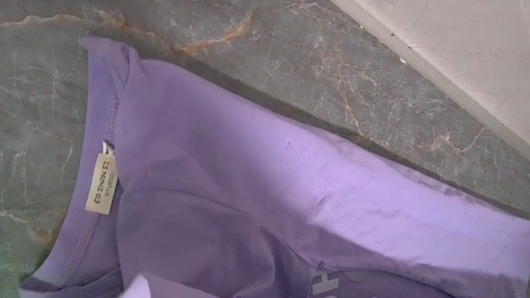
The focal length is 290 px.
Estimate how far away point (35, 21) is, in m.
0.192
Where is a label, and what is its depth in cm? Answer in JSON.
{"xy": [102, 188], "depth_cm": 21.2}
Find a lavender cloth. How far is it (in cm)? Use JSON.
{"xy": [266, 232], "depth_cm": 25.6}
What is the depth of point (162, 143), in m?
0.217
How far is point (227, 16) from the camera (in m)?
0.242
